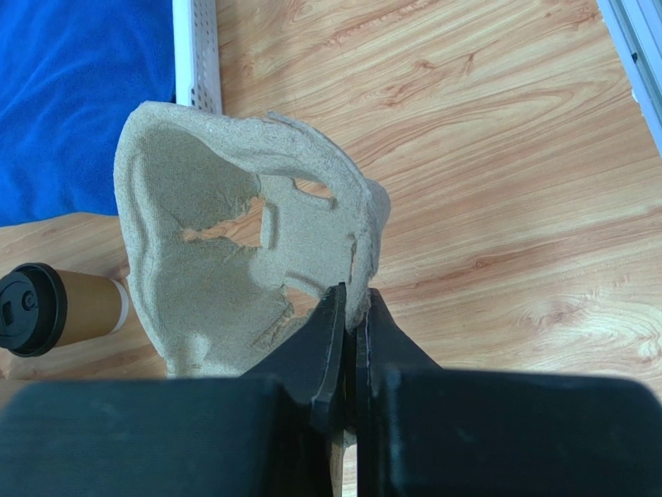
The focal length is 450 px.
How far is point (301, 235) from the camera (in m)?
0.163
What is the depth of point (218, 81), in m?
0.446
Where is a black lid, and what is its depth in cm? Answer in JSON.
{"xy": [26, 301], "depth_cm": 40.7}
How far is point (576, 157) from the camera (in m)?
0.346
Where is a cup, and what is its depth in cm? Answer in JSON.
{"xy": [54, 308], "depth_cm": 40.5}
